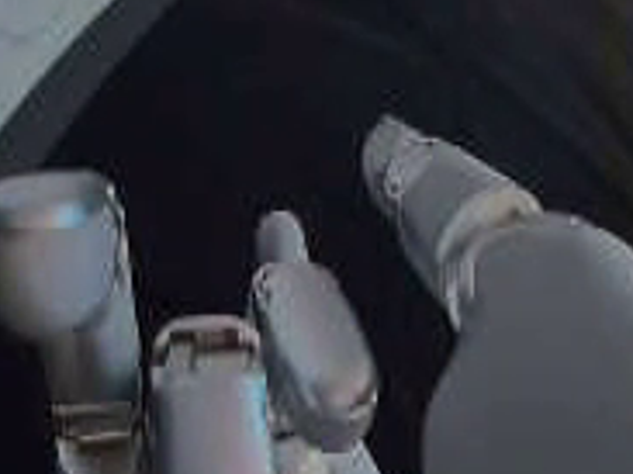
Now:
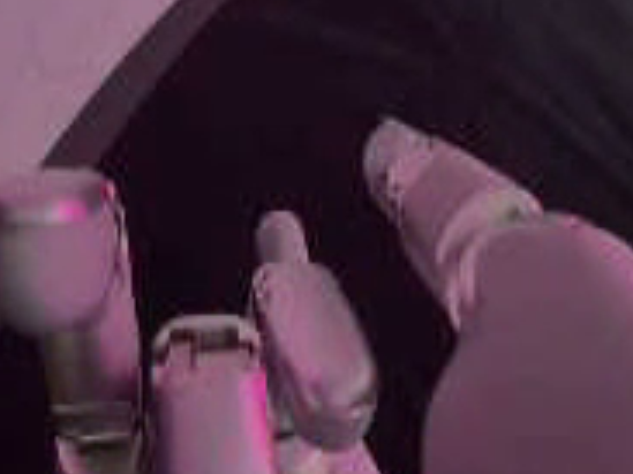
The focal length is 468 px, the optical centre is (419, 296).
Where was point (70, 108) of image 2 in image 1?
[33, 72]
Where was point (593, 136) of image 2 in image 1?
[580, 131]
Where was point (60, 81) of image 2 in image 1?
[21, 42]
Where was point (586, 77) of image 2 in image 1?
[575, 72]
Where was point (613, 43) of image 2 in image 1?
[604, 39]
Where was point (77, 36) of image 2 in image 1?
out of view
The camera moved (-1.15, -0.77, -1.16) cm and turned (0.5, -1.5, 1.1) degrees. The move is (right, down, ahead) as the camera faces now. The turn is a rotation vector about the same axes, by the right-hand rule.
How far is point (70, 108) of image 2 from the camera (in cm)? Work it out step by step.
In image 1: (33, 72)
Lens distortion: too large to triangulate
Depth ≈ 19.7 cm
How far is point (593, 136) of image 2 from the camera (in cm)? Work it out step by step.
In image 1: (580, 131)
Lens distortion: too large to triangulate
Depth ≈ 116.4 cm
